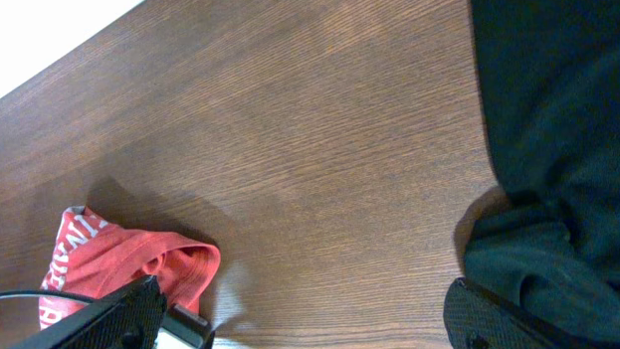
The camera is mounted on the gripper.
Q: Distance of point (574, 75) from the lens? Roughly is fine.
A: 224 mm
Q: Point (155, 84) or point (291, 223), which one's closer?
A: point (291, 223)
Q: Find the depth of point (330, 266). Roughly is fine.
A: 306 mm
